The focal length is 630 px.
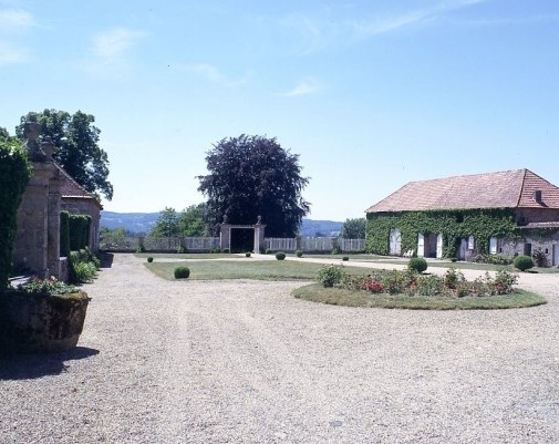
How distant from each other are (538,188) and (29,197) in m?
32.4

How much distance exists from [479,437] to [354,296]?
32.0 feet

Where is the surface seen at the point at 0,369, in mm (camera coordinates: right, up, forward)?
(-3213, -1697, 7331)

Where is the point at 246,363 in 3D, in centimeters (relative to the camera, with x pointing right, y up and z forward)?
(-41, -177, 789)

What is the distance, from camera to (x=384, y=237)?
161 ft

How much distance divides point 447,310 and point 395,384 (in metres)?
6.75

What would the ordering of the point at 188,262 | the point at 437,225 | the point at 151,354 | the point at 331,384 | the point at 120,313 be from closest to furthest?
the point at 331,384 → the point at 151,354 → the point at 120,313 → the point at 188,262 → the point at 437,225

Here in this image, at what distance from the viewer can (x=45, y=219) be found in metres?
13.7

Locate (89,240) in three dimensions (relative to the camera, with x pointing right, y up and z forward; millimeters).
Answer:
(-9715, -961, 32383)

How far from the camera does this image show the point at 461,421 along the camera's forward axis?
17.9ft

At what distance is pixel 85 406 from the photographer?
5.83 meters

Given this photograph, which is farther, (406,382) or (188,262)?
(188,262)

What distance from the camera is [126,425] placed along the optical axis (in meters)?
5.27

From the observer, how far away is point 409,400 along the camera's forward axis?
6.15m

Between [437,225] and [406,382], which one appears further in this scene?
[437,225]

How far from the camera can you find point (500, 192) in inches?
1548

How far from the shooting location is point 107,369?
7.47 metres

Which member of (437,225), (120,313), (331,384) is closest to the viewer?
(331,384)

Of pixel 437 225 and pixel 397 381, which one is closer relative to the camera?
pixel 397 381

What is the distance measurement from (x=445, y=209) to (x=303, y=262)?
12990 millimetres

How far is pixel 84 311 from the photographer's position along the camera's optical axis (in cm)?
869

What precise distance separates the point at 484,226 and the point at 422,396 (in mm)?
34706

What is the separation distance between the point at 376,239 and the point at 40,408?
45.3 meters
